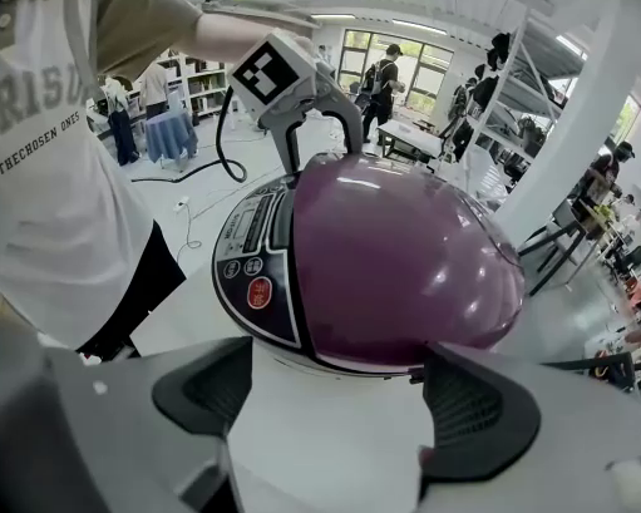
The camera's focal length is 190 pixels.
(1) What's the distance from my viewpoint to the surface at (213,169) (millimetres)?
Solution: That's 1902 mm.
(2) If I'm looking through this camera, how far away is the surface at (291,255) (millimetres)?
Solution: Approximately 144 mm.
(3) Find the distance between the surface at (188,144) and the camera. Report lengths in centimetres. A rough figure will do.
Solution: Approximately 183 cm.
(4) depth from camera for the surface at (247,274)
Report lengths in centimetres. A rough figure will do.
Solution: Roughly 14 cm.
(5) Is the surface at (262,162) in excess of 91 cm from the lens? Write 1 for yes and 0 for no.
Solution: 1
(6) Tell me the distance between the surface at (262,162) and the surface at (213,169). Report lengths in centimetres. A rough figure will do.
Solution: Approximately 58 cm.
